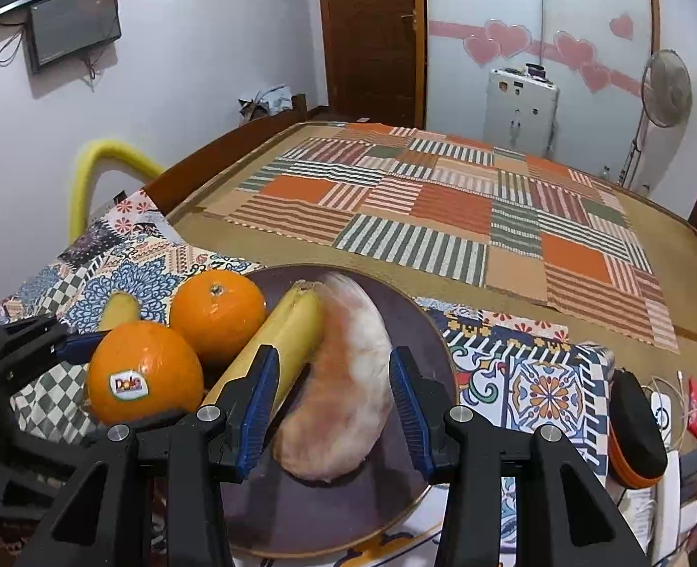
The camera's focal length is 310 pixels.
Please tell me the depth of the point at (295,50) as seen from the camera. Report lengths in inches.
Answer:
Roughly 76.0 inches from the viewpoint.
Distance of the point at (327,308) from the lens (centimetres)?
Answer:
Approximately 18.8 centimetres.
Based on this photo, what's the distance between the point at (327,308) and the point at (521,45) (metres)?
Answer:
Best guess: 1.984 metres.
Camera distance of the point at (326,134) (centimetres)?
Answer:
I'd estimate 107.6 centimetres.
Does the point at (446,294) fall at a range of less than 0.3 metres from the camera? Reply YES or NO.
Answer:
NO
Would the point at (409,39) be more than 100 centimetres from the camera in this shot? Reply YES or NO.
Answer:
YES
